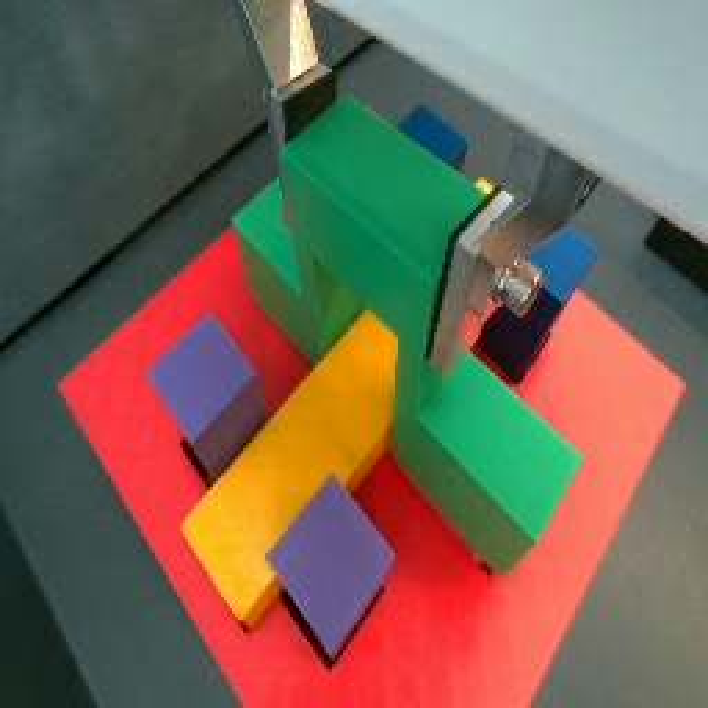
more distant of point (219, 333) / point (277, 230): point (277, 230)
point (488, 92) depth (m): 0.07
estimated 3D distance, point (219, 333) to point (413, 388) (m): 0.07
